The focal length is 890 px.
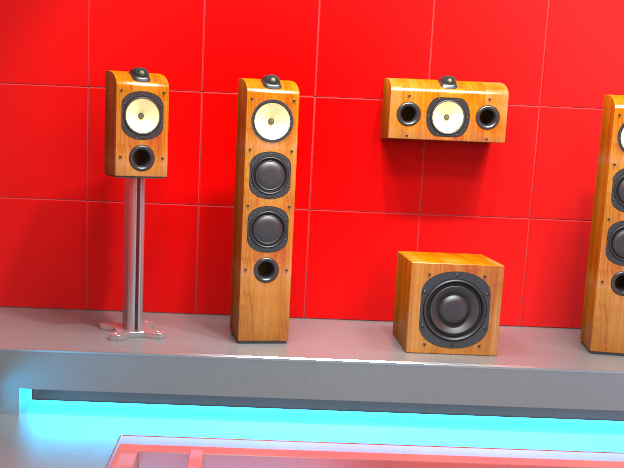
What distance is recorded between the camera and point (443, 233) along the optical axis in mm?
4066

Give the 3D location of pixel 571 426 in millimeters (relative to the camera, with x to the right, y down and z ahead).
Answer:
(1010, 751, 3474)

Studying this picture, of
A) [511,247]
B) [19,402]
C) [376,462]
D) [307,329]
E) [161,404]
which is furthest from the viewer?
[511,247]

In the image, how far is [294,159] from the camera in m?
3.46

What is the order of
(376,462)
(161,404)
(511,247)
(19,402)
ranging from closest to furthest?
(376,462), (19,402), (161,404), (511,247)

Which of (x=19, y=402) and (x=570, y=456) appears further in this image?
(x=19, y=402)

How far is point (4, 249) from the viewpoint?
3.95 m

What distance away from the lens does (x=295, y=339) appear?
11.9 feet

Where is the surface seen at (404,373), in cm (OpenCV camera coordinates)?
(34, 52, 331)

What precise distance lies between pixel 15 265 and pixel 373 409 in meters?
1.74

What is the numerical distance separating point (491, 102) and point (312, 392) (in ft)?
4.75

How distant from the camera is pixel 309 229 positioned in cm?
403

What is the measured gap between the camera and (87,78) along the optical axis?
3897mm

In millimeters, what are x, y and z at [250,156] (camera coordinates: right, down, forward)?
(-237, -296, 3417)

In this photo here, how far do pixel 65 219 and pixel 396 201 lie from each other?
4.90 ft

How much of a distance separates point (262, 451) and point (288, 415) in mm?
2429

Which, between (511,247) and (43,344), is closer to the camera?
(43,344)

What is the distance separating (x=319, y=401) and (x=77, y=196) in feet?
4.71

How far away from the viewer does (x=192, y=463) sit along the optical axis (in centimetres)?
97

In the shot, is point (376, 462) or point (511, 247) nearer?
point (376, 462)

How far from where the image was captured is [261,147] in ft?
11.2

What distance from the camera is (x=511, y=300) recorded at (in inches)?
162

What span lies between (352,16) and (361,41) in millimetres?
114
